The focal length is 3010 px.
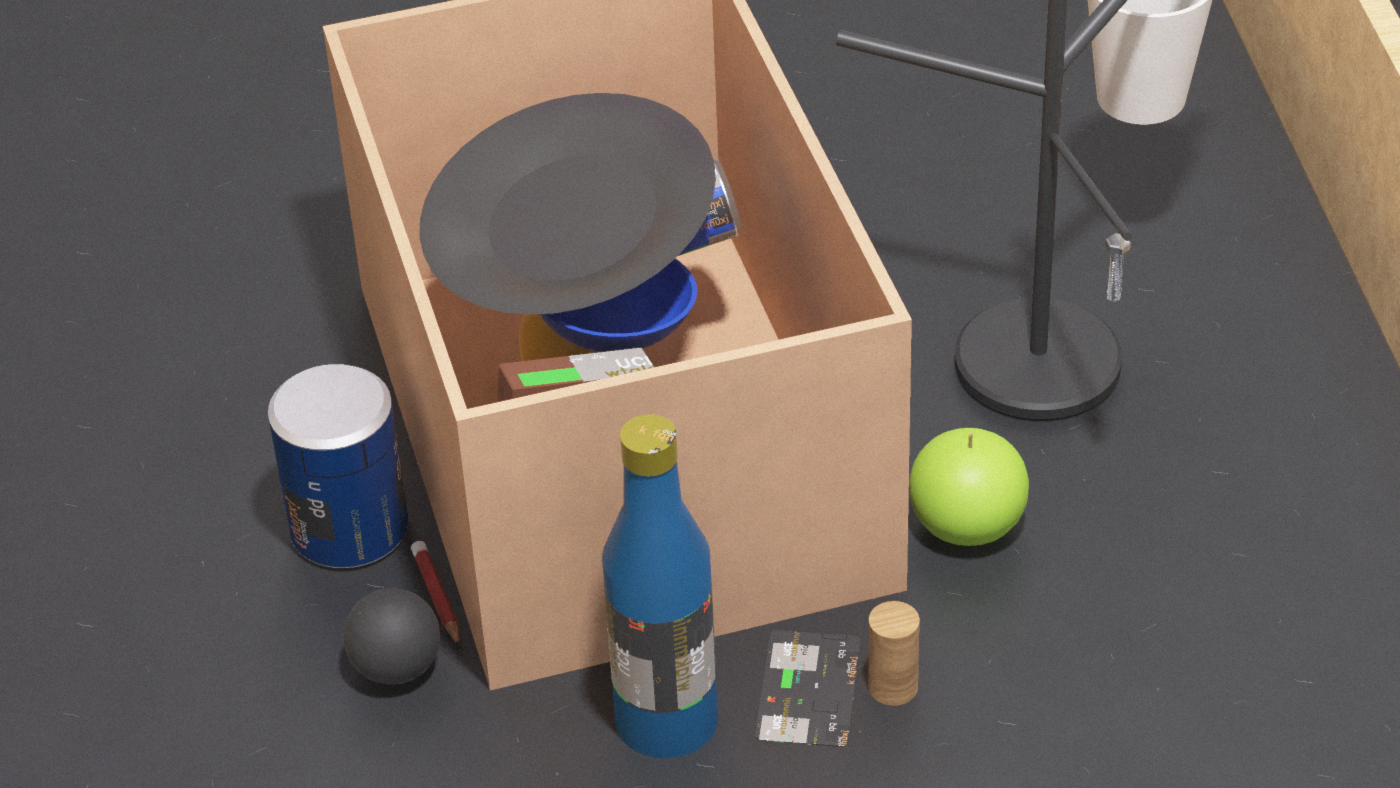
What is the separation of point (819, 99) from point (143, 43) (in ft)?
1.685

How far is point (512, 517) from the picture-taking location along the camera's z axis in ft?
5.548

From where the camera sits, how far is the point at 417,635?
175.4 centimetres

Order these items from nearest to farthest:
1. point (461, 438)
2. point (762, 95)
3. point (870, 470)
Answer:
point (461, 438) < point (870, 470) < point (762, 95)

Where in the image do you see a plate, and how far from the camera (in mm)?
[567, 203], 1870 mm

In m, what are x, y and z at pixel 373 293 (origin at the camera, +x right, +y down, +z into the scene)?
(-0.213, -0.066, 1.967)

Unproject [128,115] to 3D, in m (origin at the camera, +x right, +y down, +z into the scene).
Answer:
(-0.417, -0.203, 2.201)

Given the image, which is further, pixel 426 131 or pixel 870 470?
pixel 426 131

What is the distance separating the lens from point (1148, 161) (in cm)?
212.0

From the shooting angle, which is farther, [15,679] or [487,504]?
[15,679]

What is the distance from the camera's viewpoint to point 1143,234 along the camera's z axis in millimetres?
2063

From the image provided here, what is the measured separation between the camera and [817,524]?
1766mm

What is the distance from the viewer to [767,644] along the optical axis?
1800 mm

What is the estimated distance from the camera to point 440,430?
1.730 m

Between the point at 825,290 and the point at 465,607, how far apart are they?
291 mm

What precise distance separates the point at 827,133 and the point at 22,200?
57.3 cm

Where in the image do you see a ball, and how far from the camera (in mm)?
(391, 636), 1748 mm

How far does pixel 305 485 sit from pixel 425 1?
59.9 cm

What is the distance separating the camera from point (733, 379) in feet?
5.476
